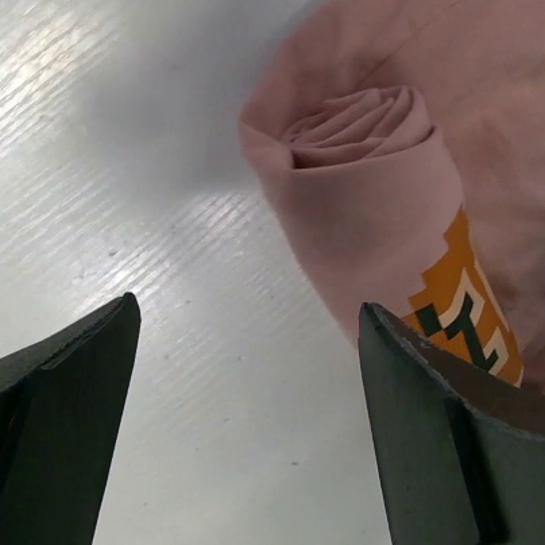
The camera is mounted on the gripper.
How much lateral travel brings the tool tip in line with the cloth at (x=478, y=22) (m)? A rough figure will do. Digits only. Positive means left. -0.09
